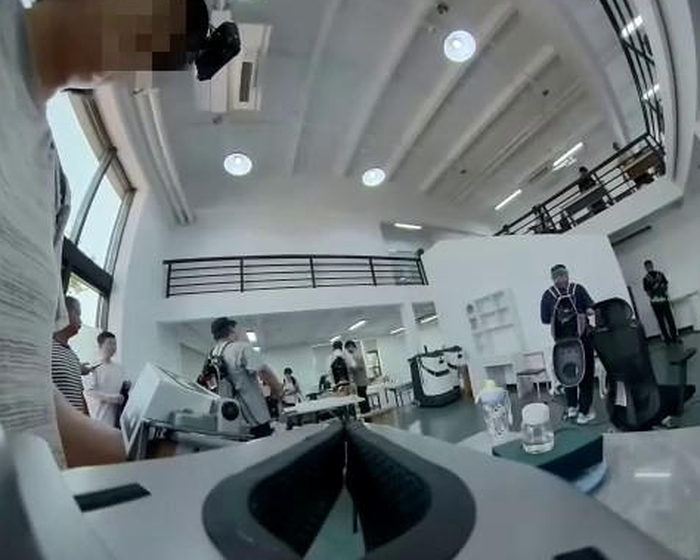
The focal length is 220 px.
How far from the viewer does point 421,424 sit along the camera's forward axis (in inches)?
113.41

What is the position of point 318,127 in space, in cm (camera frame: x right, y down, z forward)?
(-66.3, -331.0, 442.3)

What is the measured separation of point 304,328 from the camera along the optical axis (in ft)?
17.54

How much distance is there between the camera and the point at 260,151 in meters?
4.43

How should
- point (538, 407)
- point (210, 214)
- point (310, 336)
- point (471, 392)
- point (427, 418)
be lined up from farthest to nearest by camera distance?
point (310, 336), point (210, 214), point (471, 392), point (427, 418), point (538, 407)

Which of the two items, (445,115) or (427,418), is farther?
(445,115)

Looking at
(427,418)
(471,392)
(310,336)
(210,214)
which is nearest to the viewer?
(427,418)

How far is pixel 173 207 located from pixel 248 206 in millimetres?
1673

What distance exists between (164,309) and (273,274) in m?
2.27

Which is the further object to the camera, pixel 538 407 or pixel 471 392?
pixel 471 392

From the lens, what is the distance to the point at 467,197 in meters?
6.56

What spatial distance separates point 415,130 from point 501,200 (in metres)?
3.65

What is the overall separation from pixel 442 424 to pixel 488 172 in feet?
20.89

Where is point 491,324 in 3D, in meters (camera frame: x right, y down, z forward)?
(2.778, 0.803, 3.898)

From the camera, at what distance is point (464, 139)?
185.83 inches

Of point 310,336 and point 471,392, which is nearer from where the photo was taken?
point 471,392

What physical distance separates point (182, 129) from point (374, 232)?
483.9 cm

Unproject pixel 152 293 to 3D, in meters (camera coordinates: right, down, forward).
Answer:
(-3.579, 0.128, 3.258)

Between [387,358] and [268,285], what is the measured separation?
3.67 m

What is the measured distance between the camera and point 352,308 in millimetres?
4769

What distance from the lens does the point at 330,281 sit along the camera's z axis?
4.84 meters

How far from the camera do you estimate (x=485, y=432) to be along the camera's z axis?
0.70m

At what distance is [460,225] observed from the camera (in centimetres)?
664.5
